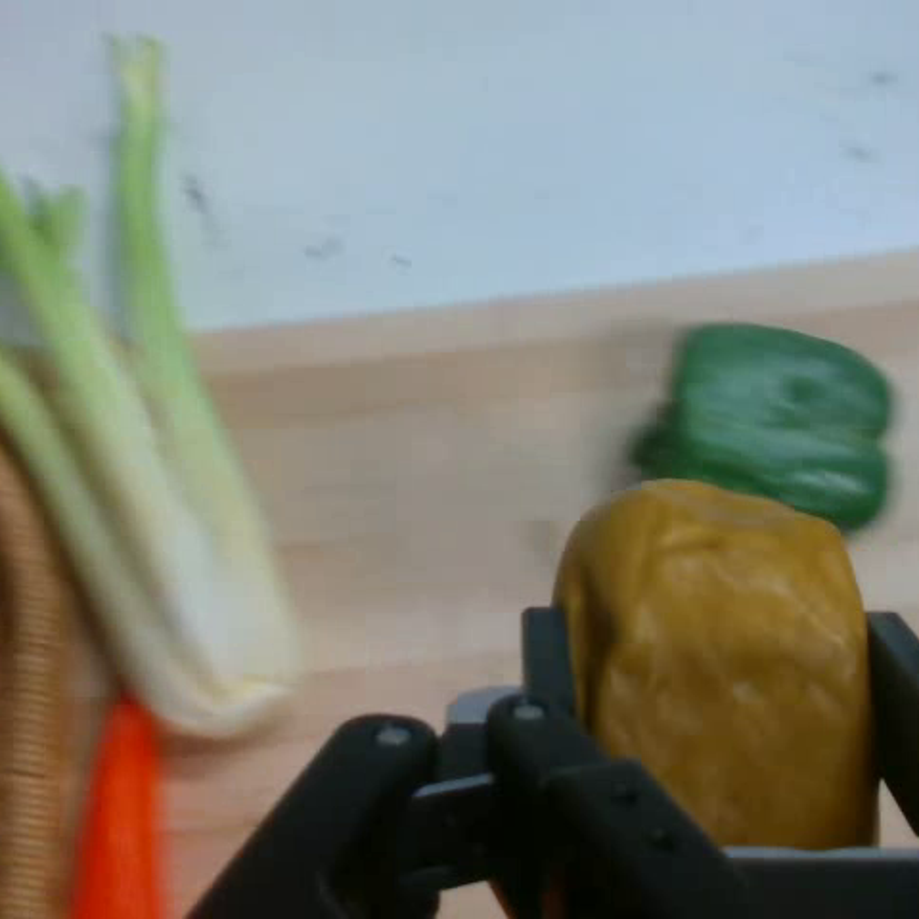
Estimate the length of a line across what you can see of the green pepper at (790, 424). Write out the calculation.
Physical size: about 7.7 cm
Endpoints: (667, 391), (887, 450)
Size in the image = sqrt((887 - 667)^2 + (450 - 391)^2) = 228 px
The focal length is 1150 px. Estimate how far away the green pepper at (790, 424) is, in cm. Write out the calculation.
Depth = focal length * physical size / size in the image = 1150 * 7.7 / 228 = 38.8 cm
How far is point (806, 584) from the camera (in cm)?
16.5
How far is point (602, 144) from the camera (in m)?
0.490
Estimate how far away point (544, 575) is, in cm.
42.9
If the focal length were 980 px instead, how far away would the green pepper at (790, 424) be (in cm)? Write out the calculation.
Depth = focal length * physical size / size in the image = 980 * 7.7 / 228 = 33.1 cm
